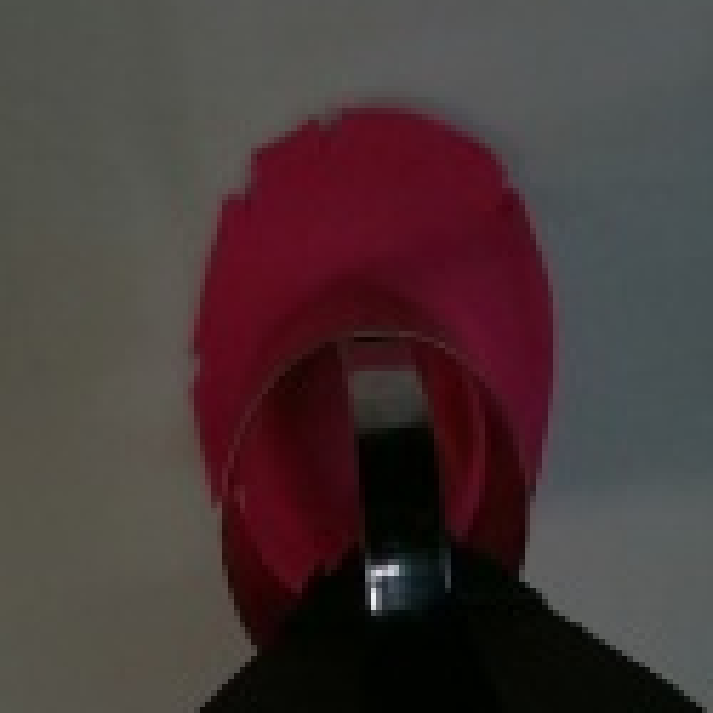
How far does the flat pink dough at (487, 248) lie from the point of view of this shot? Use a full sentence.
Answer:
The picture puts the flat pink dough at (487, 248) at a depth of 0.21 metres.
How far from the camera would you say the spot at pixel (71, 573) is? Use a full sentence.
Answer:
By my estimate, the spot at pixel (71, 573) is 0.23 metres from the camera.
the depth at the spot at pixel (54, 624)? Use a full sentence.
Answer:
The camera depth at the spot at pixel (54, 624) is 0.23 metres.
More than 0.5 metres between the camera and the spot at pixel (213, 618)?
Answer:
Nope.
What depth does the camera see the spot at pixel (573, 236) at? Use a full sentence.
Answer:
Relative to the camera, the spot at pixel (573, 236) sits at a depth of 0.22 metres.
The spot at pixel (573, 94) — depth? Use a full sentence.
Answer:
From the lens, the spot at pixel (573, 94) is about 0.21 metres away.
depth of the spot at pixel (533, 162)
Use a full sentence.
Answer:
From where the picture was taken, the spot at pixel (533, 162) is about 0.21 metres away.
